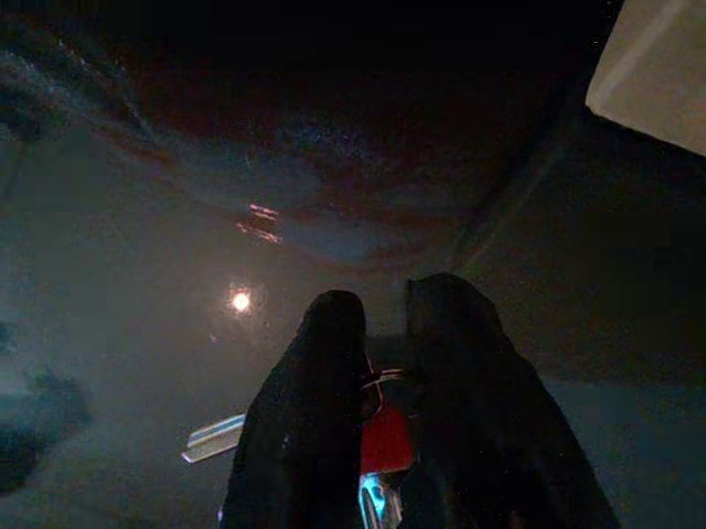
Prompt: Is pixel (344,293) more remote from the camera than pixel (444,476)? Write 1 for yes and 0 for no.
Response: 1

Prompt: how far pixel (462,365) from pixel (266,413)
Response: ~30 millimeters

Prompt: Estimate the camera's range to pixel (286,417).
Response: ~62 millimeters

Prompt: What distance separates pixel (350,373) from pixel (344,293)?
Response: ~29 millimeters

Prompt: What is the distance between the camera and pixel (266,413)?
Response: ~67 millimeters

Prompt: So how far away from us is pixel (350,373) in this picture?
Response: ~69 millimeters

